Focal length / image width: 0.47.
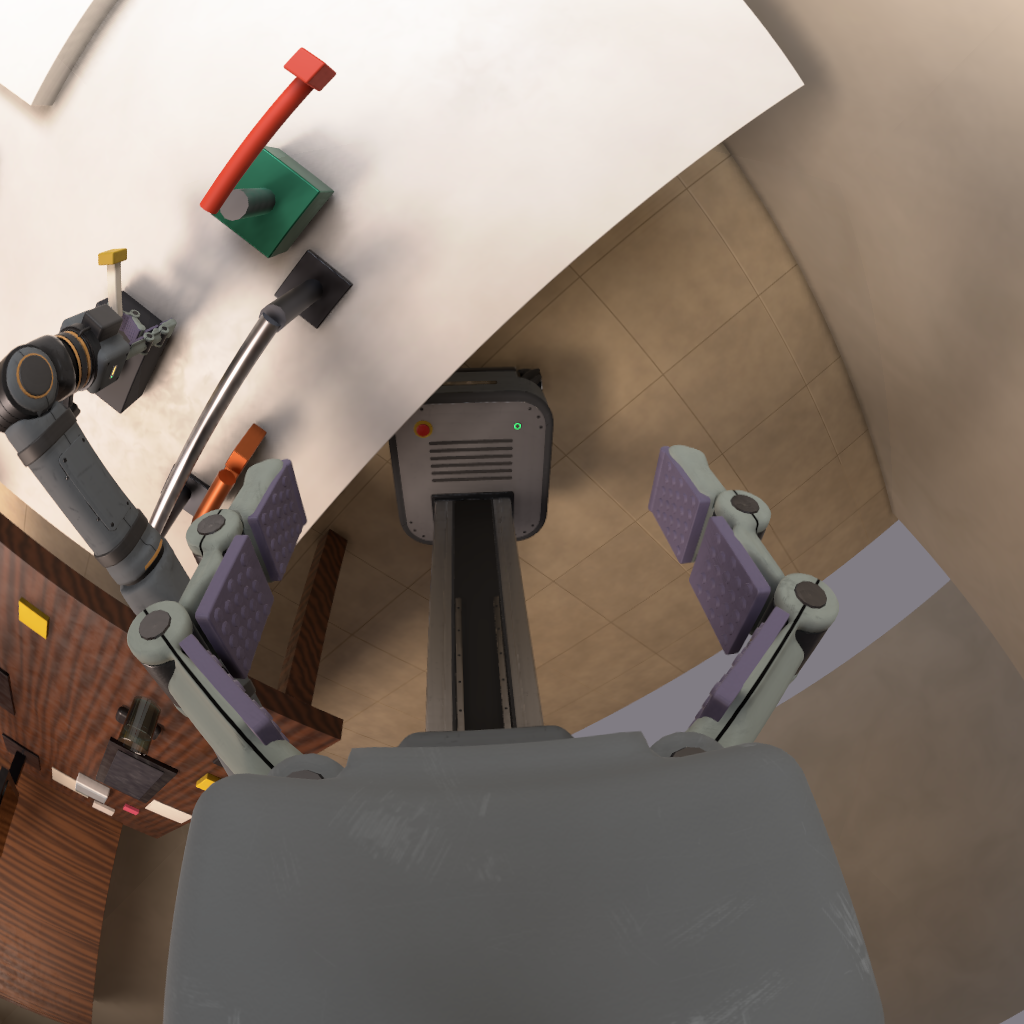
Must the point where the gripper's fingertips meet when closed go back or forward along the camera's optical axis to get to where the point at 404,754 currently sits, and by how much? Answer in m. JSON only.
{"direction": "back", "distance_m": 0.086}

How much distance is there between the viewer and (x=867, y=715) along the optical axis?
237.4 cm

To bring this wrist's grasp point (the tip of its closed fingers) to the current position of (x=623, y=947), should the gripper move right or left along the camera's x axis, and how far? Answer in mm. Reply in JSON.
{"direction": "right", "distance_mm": 20}

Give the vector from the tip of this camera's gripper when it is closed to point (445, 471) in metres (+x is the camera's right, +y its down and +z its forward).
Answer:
(-0.161, -0.095, 1.096)

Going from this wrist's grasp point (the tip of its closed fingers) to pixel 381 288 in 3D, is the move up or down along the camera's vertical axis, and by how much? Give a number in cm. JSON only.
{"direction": "up", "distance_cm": 24.8}

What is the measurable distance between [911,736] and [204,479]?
3586 millimetres

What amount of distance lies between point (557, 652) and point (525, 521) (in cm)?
103.0

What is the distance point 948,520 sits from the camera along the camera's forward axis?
1237mm

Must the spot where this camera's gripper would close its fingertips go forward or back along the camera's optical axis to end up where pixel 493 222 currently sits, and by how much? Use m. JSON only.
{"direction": "forward", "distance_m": 0.331}

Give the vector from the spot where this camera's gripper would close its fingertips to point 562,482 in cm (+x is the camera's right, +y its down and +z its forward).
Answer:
(17.7, -8.8, 145.4)

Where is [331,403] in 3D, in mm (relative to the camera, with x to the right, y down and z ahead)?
(-232, -140, 584)

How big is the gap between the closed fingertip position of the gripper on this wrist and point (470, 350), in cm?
46.4

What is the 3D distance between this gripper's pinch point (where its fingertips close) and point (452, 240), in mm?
452

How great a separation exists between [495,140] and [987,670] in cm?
358.2

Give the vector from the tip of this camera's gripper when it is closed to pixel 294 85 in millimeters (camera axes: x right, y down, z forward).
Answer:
(-147, -298, 88)

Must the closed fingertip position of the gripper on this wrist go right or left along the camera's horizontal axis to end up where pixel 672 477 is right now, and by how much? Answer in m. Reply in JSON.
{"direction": "right", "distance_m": 0.054}

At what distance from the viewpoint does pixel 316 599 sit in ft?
4.507

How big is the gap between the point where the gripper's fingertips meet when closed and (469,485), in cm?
113.6

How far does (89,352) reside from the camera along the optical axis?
0.321 meters

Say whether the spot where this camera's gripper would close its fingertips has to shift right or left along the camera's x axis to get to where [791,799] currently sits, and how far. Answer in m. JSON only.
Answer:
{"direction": "right", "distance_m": 0.042}
